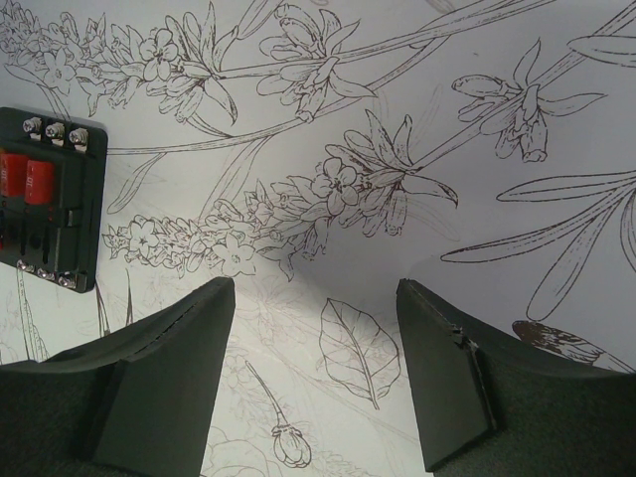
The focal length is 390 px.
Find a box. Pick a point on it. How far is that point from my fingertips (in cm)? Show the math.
Where the fingertips would meet: at (306, 288), depth ≈ 14.9 cm
Box: at (48, 199), depth ≈ 17.6 cm
Forward = object depth - fingertip depth = 17.6 - 14.9 = 2.7 cm
Right of the fingertips ≈ -11.9 cm
Down from the fingertips ≈ -3.7 cm
Straight-line distance = sqrt(forward^2 + right^2 + down^2) = sqrt(2.7^2 + (-11.9)^2 + (-3.7)^2) = 12.8 cm
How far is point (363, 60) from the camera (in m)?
0.147
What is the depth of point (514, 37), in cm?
13.1
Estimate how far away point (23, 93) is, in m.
0.203
